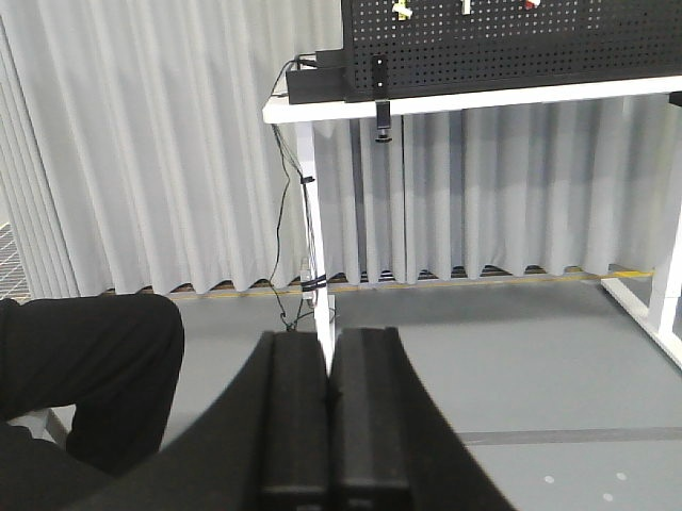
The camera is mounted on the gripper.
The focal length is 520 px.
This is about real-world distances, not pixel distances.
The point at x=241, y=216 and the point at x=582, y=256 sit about 132 cm from each other.
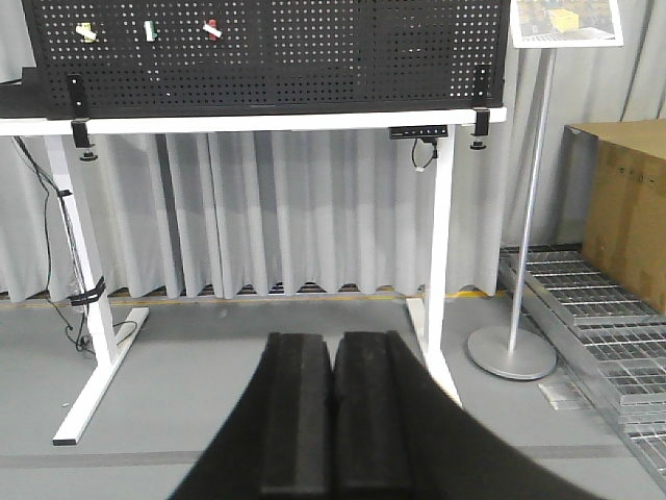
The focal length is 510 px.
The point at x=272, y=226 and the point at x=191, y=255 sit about 33 cm from each other.
